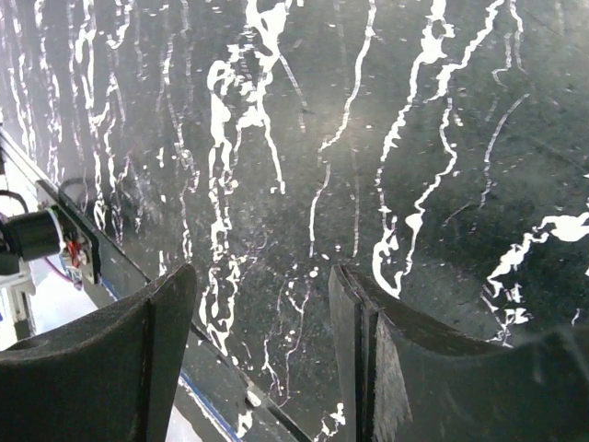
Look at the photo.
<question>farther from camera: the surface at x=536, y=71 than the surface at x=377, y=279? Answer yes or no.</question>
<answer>No</answer>
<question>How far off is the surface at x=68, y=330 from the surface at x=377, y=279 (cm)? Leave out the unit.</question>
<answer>14.5</answer>
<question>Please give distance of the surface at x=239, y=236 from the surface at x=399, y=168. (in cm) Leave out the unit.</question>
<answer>12.6</answer>
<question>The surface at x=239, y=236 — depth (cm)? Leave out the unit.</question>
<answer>26.5</answer>
